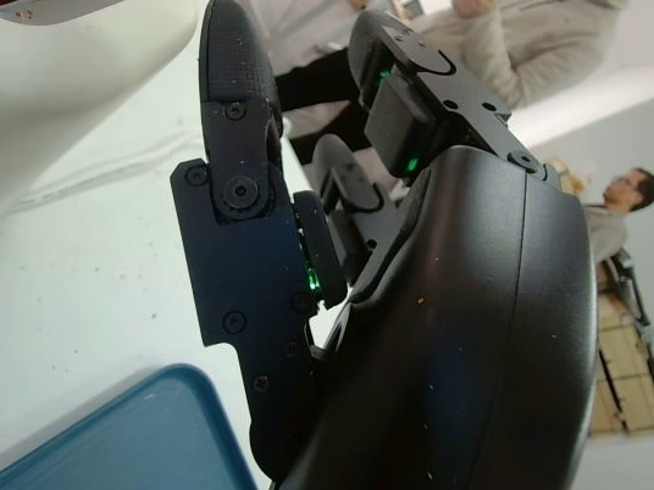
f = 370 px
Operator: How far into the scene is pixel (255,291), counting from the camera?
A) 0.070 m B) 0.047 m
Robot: A
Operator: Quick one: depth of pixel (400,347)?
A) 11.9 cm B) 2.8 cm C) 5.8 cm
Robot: C
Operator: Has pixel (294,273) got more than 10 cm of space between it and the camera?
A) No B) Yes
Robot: A
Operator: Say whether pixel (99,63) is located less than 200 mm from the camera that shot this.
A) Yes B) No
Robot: A
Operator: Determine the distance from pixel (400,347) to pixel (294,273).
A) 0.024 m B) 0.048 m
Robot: A
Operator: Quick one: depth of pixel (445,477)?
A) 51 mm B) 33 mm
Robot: A
